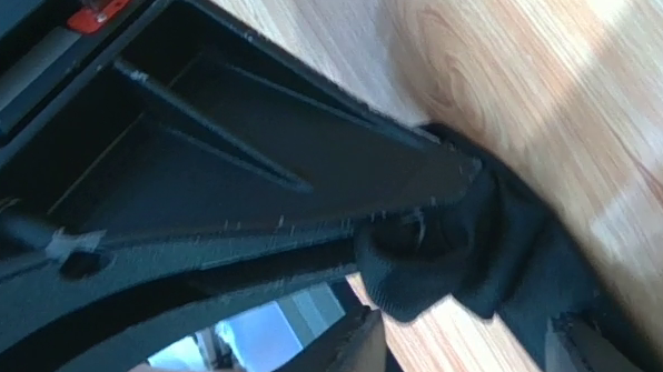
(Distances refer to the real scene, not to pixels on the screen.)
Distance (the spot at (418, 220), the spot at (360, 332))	31 mm
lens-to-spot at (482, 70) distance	147 mm
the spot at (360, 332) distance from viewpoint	133 mm
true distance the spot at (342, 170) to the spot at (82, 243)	52 mm
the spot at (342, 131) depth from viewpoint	162 mm
